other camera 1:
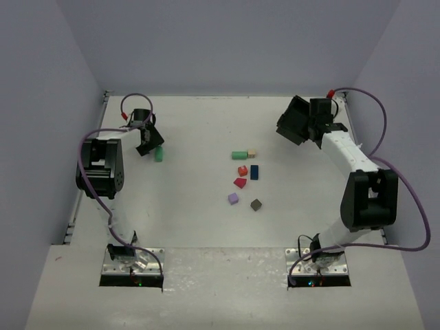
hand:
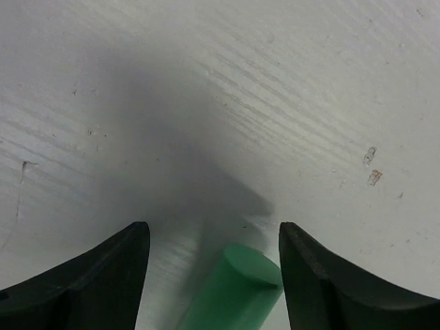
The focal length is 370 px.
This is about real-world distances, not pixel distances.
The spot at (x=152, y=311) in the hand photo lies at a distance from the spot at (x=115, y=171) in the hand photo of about 68 millimeters.
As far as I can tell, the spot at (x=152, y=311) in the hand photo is 163 millimeters from the camera.
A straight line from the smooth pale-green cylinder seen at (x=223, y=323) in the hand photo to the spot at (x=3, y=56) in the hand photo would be 123 millimeters long.
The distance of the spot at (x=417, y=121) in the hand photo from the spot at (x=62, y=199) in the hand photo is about 153 millimeters.
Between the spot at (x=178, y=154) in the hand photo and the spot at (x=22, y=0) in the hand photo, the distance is 73 millimeters.
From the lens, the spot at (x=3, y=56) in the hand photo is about 127 millimeters away.
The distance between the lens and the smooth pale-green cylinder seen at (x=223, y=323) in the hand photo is 136 millimeters.
